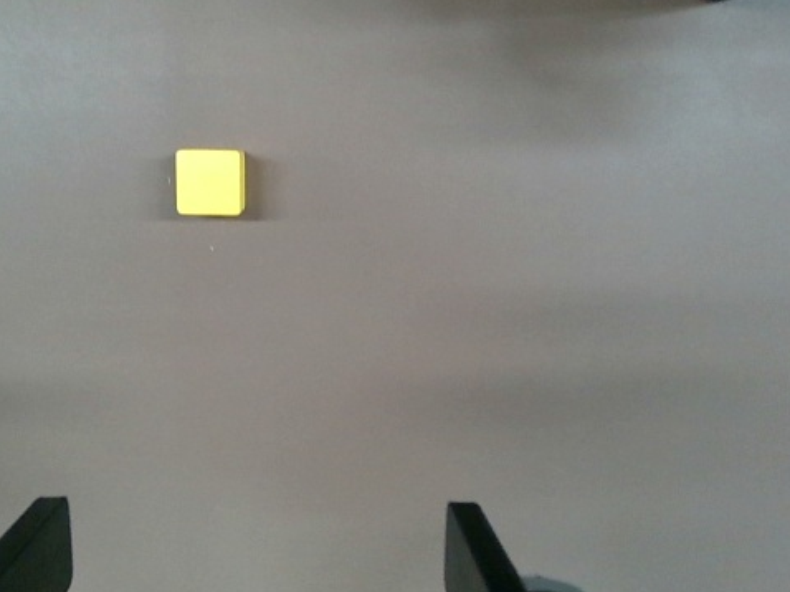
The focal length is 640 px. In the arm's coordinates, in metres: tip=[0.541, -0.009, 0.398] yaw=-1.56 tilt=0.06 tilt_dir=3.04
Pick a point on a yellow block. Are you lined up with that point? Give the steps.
Yellow block: pixel (209, 174)
Where the gripper would land: (292, 274)
Offset right in the picture ~ -0.062 m
Offset up in the picture ~ 0.088 m
Picture right, in the arm's axes = (cos(yaw), sin(yaw)) = (cos(-1.56), sin(-1.56)) = (0.011, -1.000)
Picture up, in the arm's axes = (-sin(yaw), cos(yaw)) = (1.000, 0.011)
Move = offset right * picture right + offset up * picture up = -0.062 * (0.011, -1.000) + 0.088 * (1.000, 0.011) = (0.087, 0.063) m
New position = tip + move = (0.541, -0.009) + (0.087, 0.063) = (0.628, 0.054) m
Distance to move = sqrt(0.087**2 + 0.063**2) = 0.107 m
Lined up (within 0.02 m)? 0.107 >= 0.02, so no
